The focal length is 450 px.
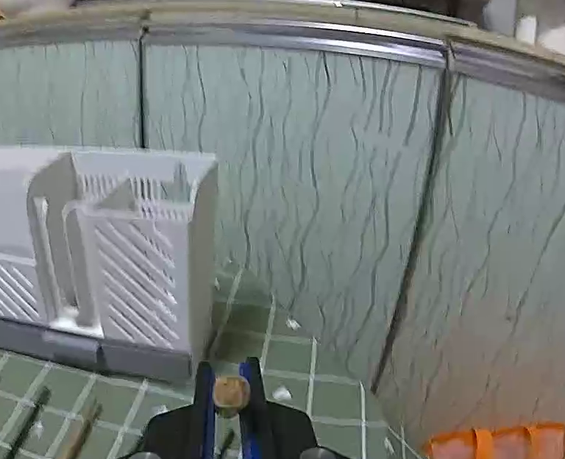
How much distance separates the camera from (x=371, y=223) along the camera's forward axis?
639 millimetres

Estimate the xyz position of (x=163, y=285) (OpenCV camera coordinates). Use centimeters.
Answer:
(-8.9, 4.2, 32.9)

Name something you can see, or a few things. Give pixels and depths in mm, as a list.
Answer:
- wooden chopstick [231, 392]: 104 mm

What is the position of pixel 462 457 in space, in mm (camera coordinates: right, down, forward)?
(259, 304, 532)

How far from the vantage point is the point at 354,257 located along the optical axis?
0.668m

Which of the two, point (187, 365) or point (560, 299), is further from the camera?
point (560, 299)

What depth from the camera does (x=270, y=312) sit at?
490 millimetres

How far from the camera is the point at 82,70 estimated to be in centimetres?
69.2

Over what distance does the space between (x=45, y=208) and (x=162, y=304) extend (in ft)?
0.389

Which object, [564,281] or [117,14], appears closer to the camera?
[564,281]

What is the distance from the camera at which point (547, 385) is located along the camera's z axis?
2.016ft

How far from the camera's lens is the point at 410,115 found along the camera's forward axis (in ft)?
1.838

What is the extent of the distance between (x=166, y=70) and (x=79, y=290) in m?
0.427

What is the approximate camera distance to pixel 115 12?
63.1 cm

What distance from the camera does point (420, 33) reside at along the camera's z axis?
515mm

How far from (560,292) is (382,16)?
443 millimetres

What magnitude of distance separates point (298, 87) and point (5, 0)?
0.606m

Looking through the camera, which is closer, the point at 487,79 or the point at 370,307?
the point at 487,79
